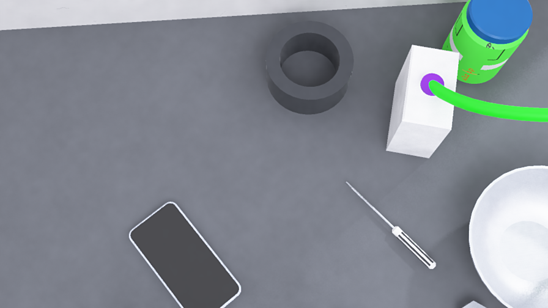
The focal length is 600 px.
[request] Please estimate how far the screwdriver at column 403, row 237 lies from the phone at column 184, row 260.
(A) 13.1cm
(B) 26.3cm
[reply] (B) 26.3cm
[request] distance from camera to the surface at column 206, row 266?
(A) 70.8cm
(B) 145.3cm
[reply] (A) 70.8cm
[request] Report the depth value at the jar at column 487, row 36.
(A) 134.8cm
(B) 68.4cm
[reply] (B) 68.4cm
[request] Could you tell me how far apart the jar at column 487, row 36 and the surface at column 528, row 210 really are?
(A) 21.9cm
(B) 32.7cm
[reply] (A) 21.9cm
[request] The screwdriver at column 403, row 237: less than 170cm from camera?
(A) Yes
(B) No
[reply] (A) Yes
